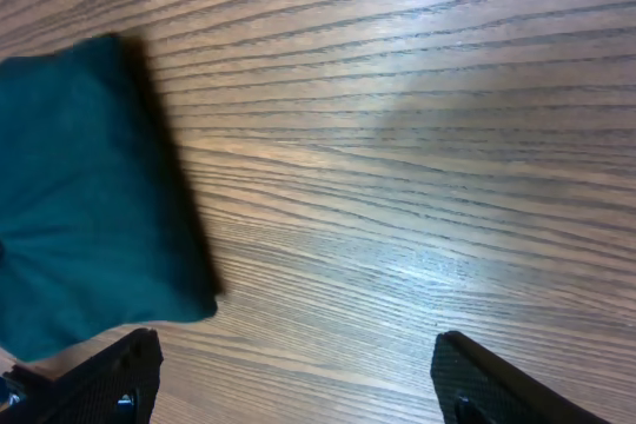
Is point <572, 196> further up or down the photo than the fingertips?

Point <572, 196> is further up in the photo.

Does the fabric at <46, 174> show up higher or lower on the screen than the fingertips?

The fabric at <46, 174> is higher in the picture.

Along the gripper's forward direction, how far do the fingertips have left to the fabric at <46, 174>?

The fabric at <46, 174>: 15.7 cm.

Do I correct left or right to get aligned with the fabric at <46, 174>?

That's left.

